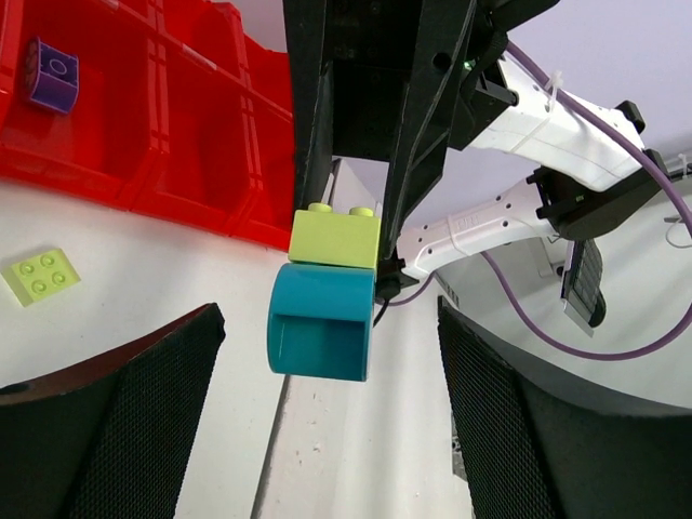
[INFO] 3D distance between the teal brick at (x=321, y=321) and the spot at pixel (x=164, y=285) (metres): 0.348
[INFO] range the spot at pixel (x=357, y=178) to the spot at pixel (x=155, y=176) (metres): 0.516
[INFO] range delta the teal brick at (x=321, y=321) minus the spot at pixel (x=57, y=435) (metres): 0.069
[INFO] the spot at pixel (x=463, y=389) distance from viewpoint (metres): 0.121
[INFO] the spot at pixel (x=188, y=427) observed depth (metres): 0.122
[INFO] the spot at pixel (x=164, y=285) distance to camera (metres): 0.433
